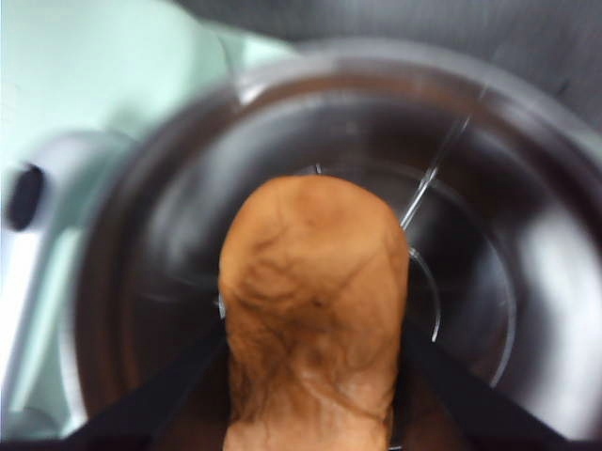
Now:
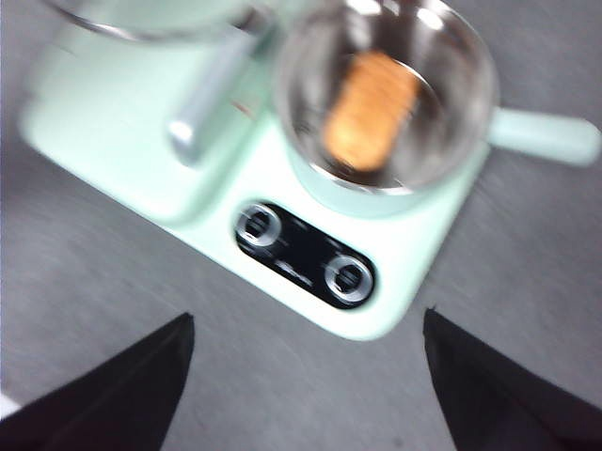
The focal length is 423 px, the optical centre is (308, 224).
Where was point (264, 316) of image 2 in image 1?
out of view
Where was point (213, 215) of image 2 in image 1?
out of view
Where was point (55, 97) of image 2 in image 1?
out of view
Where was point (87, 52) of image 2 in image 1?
out of view
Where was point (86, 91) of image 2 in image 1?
out of view
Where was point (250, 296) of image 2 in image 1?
out of view
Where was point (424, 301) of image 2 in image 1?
out of view
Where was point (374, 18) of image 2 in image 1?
[253, 161]
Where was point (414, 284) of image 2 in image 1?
out of view
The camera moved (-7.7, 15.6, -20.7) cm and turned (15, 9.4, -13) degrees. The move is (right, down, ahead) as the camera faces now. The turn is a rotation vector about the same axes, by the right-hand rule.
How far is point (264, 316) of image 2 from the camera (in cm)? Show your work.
In image 1: out of view, so can't triangulate
Depth: about 40.8 cm
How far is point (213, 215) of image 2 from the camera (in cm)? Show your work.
In image 1: out of view, so can't triangulate
Depth: about 37.5 cm
